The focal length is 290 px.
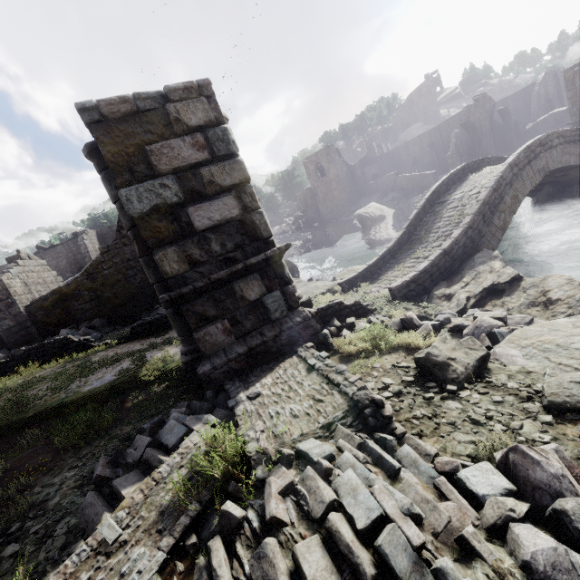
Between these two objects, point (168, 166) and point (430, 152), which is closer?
point (168, 166)

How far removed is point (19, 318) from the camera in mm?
14375

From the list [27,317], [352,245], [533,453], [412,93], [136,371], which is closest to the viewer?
[533,453]

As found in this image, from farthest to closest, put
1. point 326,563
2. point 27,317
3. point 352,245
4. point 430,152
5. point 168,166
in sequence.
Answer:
point 430,152 > point 352,245 > point 27,317 > point 168,166 > point 326,563

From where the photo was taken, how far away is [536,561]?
2.26m

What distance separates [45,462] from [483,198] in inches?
617

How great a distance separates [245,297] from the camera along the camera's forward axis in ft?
21.4

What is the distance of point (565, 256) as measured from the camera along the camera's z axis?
40.9 feet

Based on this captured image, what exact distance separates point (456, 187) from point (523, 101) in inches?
1577

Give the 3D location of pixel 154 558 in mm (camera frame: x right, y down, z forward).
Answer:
(-1452, 2879, 3107)

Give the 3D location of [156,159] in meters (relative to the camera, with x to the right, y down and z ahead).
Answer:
(-2.63, -2.57, 5.70)

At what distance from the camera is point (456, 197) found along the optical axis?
1483cm

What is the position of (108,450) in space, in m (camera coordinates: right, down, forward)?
(-3.29, 2.92, 5.26)

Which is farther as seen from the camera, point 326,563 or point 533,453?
point 533,453

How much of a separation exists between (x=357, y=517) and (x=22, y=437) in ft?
23.4

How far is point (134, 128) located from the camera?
18.4ft

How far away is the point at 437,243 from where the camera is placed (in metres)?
13.4

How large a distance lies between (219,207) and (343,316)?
474cm

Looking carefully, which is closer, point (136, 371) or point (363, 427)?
point (363, 427)

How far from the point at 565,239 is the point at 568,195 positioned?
4866mm

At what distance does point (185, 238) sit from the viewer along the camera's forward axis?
607cm

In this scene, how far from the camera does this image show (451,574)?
7.61ft

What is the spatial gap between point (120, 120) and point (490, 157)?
19403 mm
